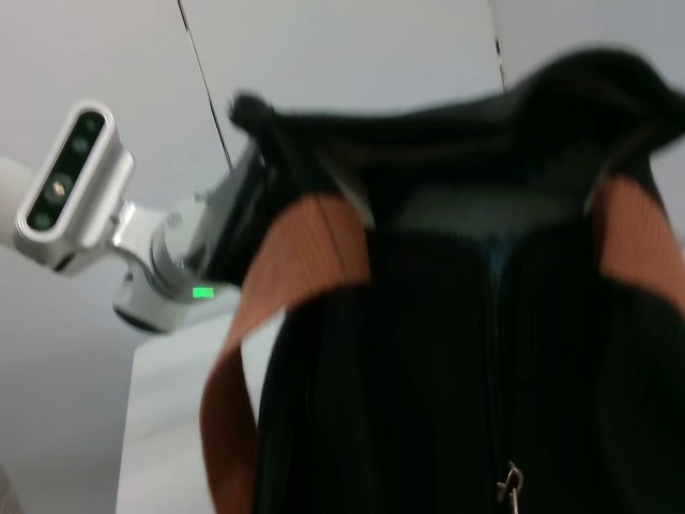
- Identify the one closer to the camera: the spot at pixel x=667, y=172 or the spot at pixel x=128, y=339.
= spot at pixel x=667, y=172
- Tell me if the spot at pixel x=28, y=320 is nearer to the camera than 100 centimeters.
= yes
- Check whether the distance from the camera to the spot at pixel x=308, y=48 exceeds 49 centimeters.
= yes
